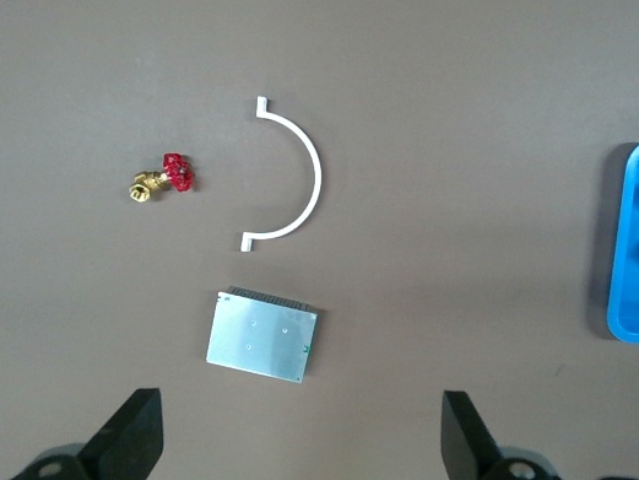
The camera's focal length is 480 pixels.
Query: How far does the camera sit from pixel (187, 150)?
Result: about 62.8cm
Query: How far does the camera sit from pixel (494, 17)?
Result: about 58.6cm
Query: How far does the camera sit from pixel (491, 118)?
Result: about 60.4cm
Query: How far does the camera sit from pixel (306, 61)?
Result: about 60.4cm
